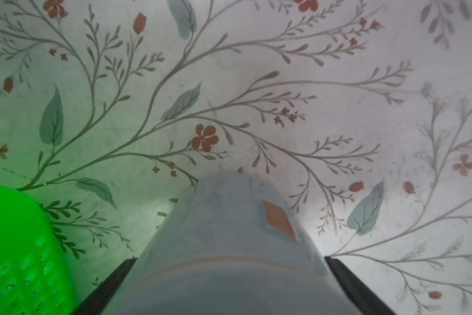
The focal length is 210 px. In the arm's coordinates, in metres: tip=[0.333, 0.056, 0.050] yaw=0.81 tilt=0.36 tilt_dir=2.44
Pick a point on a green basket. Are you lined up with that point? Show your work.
Green basket: at (1, 295)
Spot straight below the gripper: (234, 230)
Gap right in the picture ≈ -0.098 m
Gap up in the picture ≈ -0.006 m
Picture right, in the arm's axes = (cos(yaw), sin(yaw)) = (cos(0.81), sin(0.81)) = (0.689, 0.724)
Picture up, in the arm's axes = (-sin(yaw), cos(yaw)) = (-0.724, 0.689)
Move = gap right × picture right + gap up × picture up = -0.098 × (0.689, 0.724) + (-0.006) × (-0.724, 0.689) = (-0.063, -0.075) m
New position = tip + move = (0.333, 0.056) + (-0.063, -0.075) = (0.270, -0.019) m
Distance to move = √((-0.063)² + (-0.075)²) = 0.098 m
Lined up (within 0.02 m)? 0.098 ≥ 0.02, so no
